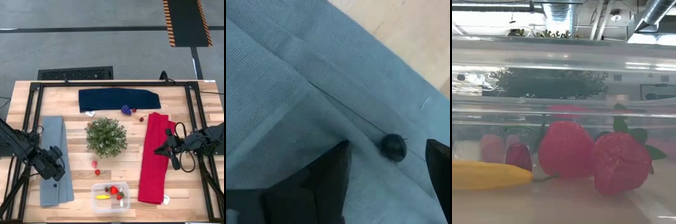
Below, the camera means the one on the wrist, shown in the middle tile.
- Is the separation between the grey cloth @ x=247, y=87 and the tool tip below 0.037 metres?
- no
